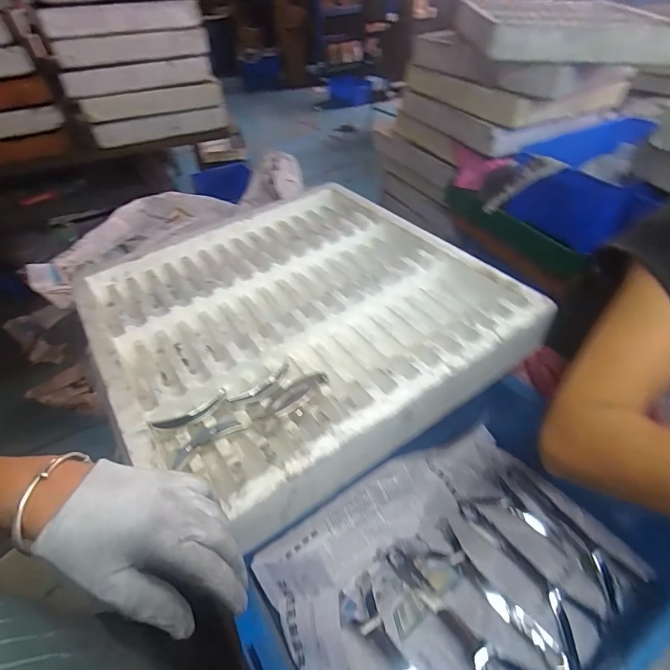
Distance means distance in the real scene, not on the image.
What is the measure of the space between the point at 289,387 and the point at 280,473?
12.7cm

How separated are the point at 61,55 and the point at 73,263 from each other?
1085 mm

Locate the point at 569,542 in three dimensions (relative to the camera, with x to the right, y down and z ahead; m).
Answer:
(0.334, 0.296, 0.578)

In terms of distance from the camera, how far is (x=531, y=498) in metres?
0.630

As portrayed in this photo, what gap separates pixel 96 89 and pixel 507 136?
4.876 feet

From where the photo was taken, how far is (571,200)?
1.121 metres

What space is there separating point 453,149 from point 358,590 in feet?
4.605

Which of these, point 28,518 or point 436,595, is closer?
point 28,518

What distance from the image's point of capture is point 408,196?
183.2cm

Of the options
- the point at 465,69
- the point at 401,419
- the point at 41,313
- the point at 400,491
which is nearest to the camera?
the point at 401,419

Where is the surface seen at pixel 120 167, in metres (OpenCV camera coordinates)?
(-0.927, -0.722, 1.753)

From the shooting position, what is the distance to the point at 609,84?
4.092ft

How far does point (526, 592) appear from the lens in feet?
1.761

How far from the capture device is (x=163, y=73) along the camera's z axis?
1606 millimetres

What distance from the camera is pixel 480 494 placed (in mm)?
653

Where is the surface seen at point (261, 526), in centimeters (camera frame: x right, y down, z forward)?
(-7.5, 19.5, 41.3)

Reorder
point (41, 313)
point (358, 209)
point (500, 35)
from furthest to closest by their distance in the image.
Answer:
point (41, 313) > point (500, 35) > point (358, 209)

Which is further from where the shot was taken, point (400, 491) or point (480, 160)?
point (480, 160)

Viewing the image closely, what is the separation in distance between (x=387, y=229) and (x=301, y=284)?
8.23 inches

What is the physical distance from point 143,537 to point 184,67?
1882mm

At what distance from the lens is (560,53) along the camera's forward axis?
1079 mm

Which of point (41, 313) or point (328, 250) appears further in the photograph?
point (41, 313)

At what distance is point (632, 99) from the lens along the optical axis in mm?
1637
